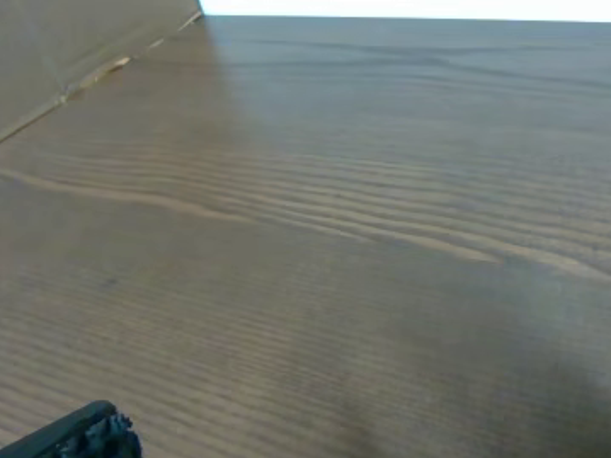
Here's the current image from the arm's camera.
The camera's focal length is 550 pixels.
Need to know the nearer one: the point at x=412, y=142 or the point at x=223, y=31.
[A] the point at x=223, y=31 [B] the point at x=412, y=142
B
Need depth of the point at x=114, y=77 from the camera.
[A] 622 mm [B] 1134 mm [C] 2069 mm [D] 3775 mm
A
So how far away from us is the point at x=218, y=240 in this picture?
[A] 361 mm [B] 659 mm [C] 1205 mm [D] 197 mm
A
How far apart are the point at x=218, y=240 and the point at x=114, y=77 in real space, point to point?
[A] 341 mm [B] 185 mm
A
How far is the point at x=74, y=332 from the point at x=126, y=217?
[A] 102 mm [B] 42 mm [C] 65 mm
A
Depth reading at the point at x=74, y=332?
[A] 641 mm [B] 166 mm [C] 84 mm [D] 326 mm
D
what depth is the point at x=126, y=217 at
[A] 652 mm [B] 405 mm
B
